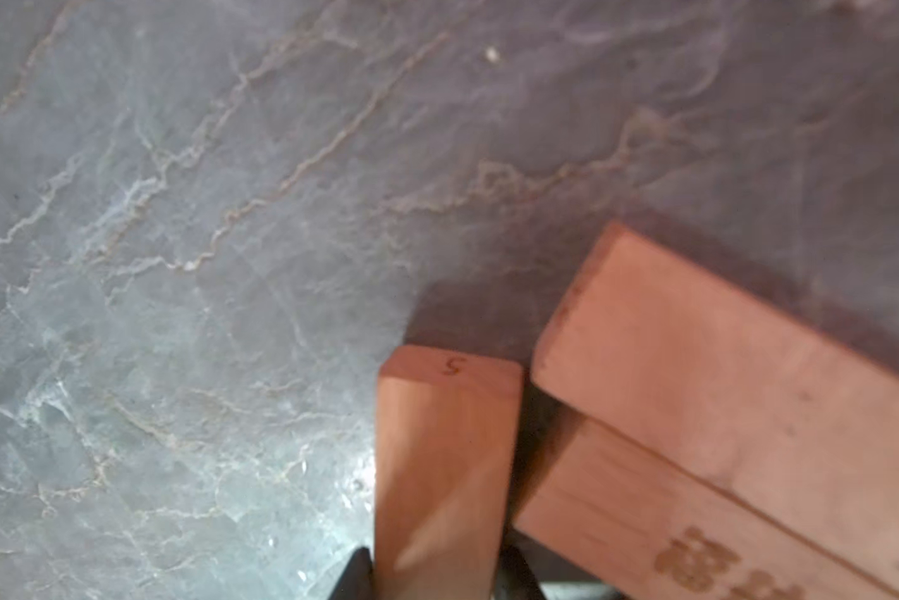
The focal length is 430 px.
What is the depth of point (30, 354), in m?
0.117
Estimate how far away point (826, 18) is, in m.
0.056
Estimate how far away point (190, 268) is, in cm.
9.4
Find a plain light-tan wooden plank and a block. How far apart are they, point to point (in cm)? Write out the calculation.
Plain light-tan wooden plank: pixel (865, 463), depth ~ 5.9 cm
Block: pixel (756, 592), depth ~ 6.9 cm
Offset across the image ~ 2.4 cm
Depth offset = 6.9 - 5.9 = 1.0 cm
Straight-line distance = sqrt(offset across the image**2 + depth offset**2) = sqrt(2.4**2 + 1.0**2) = 2.6 cm
